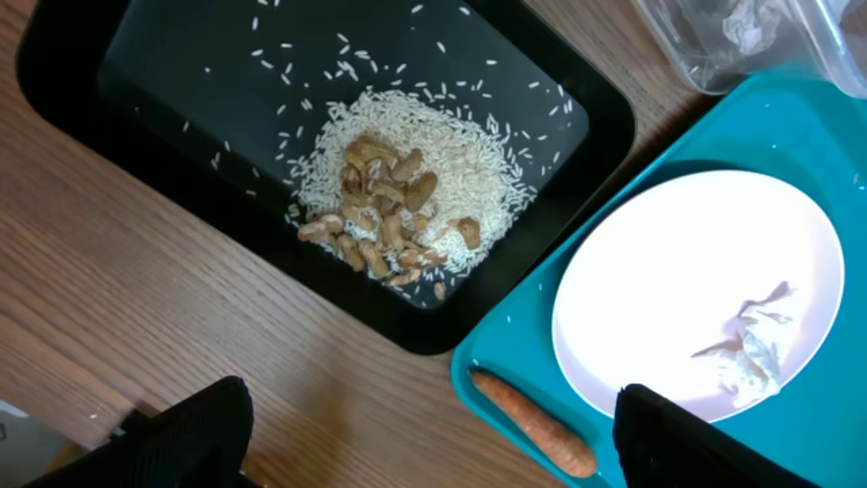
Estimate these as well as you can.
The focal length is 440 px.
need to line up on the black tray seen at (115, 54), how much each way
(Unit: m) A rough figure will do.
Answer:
0.18m left, 0.06m up
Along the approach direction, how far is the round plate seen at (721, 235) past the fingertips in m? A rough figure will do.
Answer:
approximately 0.19m
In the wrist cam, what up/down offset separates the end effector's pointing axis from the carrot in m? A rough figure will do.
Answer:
0.19m down
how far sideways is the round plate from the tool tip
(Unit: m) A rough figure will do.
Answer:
0.19m right
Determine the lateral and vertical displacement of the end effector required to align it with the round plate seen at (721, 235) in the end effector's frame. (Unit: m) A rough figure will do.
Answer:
0.19m right, 0.05m down
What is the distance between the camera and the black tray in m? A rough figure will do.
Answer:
approximately 0.25m
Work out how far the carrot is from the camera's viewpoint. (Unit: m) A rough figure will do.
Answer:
approximately 0.32m
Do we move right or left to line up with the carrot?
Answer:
right
